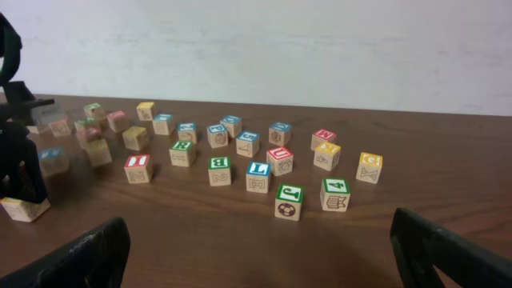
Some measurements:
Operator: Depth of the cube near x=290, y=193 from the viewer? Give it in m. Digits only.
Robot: 0.316
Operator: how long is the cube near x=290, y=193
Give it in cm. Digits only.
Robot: 4.2
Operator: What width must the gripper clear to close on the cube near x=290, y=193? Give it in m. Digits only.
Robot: 0.029
